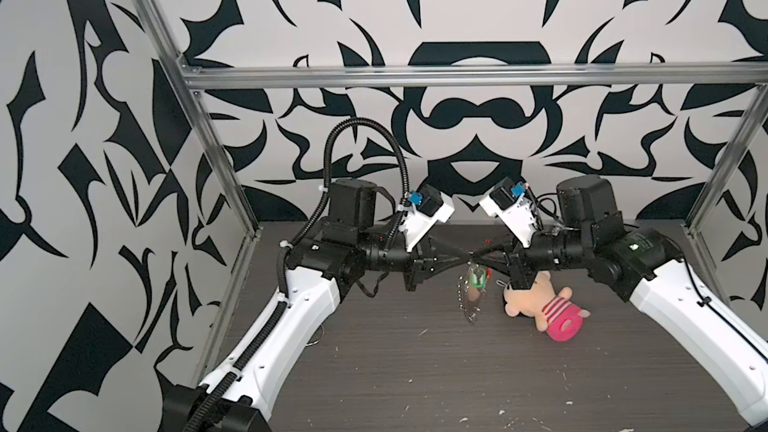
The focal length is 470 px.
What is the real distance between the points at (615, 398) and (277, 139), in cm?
93.6
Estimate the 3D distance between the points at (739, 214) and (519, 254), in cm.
76.2
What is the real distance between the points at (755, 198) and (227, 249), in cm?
123.8
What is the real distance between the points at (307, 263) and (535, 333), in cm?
59.4
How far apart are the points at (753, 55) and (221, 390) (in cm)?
112.3
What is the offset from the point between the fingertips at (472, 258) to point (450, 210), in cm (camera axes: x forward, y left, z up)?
-7.9, 3.4, 6.4
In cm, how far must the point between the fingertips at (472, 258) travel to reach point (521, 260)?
10.8
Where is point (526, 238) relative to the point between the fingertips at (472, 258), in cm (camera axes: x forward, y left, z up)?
-8.0, -7.2, 2.4
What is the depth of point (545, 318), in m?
0.991
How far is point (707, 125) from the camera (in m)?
1.068
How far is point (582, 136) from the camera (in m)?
1.106
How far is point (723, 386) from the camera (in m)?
0.492
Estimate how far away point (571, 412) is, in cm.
91.5
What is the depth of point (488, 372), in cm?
96.8
